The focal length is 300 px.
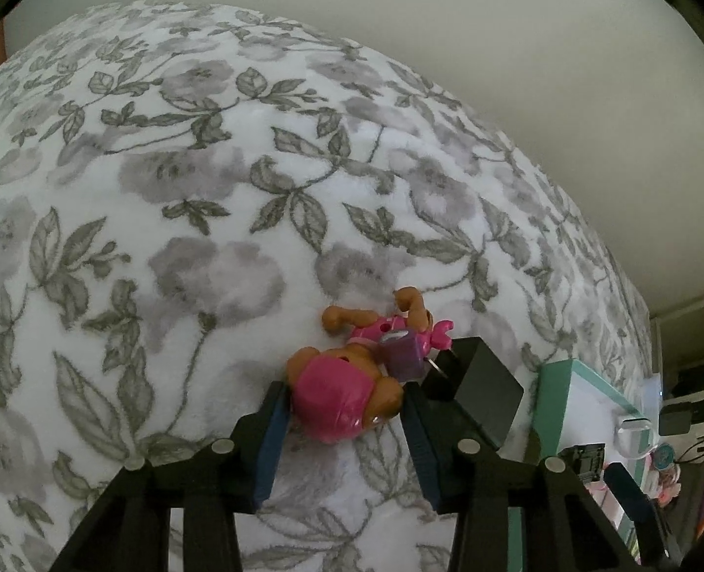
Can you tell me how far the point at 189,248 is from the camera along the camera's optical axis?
132 mm

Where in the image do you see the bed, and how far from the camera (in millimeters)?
(147, 221), 127 millimeters

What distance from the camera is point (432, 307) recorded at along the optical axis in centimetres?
17.0

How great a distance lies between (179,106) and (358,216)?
15.3 centimetres

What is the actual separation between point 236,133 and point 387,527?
0.24m

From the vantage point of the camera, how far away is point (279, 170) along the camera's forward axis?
0.16 m

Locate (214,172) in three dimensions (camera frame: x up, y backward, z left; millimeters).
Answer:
(64, -146, 75)

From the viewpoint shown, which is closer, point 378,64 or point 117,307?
point 117,307

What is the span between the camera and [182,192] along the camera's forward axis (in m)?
0.14

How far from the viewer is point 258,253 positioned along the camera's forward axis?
145 millimetres

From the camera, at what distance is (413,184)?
0.646 ft

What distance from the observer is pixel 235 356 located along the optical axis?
0.405 ft

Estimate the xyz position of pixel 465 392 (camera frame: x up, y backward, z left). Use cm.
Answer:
(-4.6, -12.0, -5.0)

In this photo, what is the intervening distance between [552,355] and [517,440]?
0.261 feet

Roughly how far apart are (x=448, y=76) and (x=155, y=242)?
370mm

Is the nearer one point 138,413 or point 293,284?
point 138,413

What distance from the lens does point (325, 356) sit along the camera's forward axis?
0.361 feet

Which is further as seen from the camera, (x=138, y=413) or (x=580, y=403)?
(x=580, y=403)
